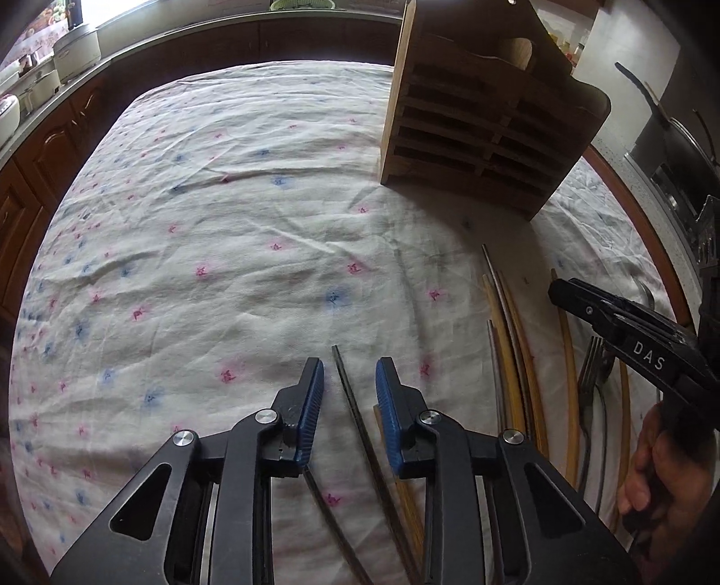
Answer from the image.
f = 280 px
### How far does the camera sit from point 407,335 (inches)? Round it.
5 in.

### Say which is nearer to the lens: point 567,165 or point 212,382.
Point 212,382.

### Point 437,443 and point 247,256: distance (inches)? Round it.
5 in.

### is point 419,134 further away than 3 in from cam
Yes.

### Along the viewing direction, how far away is point 437,443 (inches)? Round it.
3 in.

